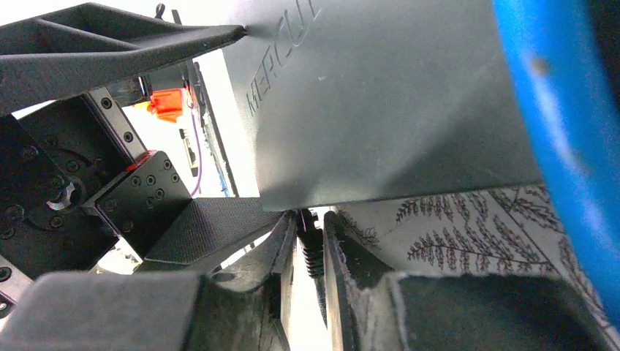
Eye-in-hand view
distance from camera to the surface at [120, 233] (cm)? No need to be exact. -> 16 centimeters or so.
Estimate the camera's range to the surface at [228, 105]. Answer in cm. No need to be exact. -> It's about 32 centimeters away.
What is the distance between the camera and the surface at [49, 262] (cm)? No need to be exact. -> 14 centimeters, roughly.
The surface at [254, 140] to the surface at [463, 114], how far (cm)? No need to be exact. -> Just about 11 centimeters.
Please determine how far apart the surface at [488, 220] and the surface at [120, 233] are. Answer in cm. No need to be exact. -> Close to 17 centimeters.
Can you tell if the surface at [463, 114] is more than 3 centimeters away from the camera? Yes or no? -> yes
